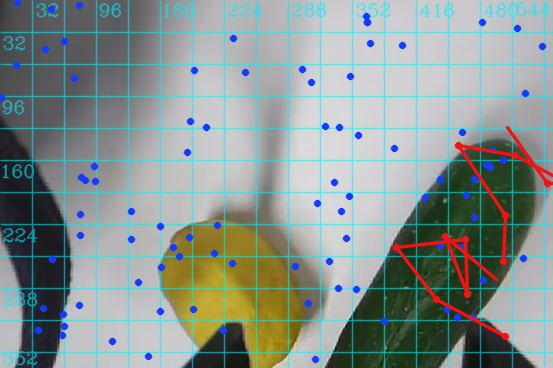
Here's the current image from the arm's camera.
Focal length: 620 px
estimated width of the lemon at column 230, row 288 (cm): 4.9
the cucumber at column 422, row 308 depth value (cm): 23.1
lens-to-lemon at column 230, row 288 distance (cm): 24.1
